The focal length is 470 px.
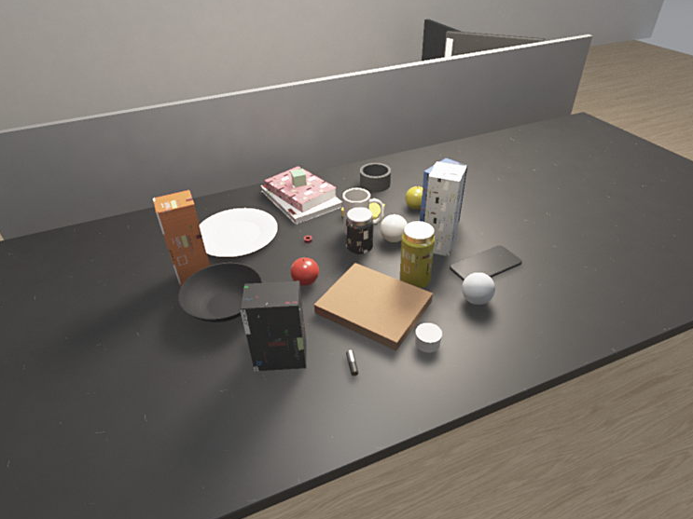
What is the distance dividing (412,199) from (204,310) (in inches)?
23.80

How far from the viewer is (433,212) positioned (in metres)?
1.068

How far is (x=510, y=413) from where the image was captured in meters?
1.558

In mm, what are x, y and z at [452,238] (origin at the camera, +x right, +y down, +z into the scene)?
(251, -51, 1110)

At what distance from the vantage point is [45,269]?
1125mm

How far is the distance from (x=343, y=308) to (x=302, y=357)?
0.149 meters

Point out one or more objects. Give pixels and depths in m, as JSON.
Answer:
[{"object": "phone", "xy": [487, 263], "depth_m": 1.090}, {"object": "book", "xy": [300, 194], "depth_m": 1.275}, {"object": "ball", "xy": [393, 228], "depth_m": 1.129}]

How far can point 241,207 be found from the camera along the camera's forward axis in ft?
4.333

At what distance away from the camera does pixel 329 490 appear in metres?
1.375

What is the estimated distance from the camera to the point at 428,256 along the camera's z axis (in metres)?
0.983

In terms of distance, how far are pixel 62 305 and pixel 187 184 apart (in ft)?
1.698

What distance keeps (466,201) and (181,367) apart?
0.856m

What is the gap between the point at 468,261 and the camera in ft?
3.598

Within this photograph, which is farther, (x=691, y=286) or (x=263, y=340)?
(x=691, y=286)

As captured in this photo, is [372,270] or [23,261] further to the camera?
[23,261]

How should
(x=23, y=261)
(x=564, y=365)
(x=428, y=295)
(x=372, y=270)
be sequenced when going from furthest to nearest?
(x=23, y=261)
(x=372, y=270)
(x=428, y=295)
(x=564, y=365)

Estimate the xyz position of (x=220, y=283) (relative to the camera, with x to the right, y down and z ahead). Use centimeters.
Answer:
(-28.1, 5.4, 104.9)

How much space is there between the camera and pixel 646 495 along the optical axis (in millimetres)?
1347
